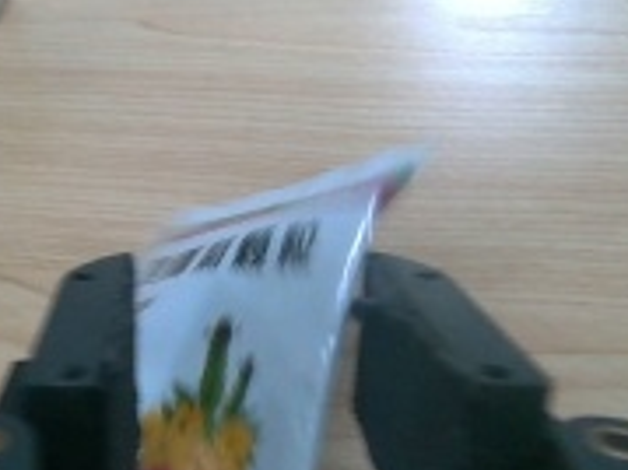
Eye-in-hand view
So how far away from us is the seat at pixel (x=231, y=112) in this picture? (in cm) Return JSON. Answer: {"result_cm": null}
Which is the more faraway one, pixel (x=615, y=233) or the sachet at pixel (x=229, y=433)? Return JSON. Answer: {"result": "pixel (x=615, y=233)"}
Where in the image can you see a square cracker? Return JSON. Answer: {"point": null}
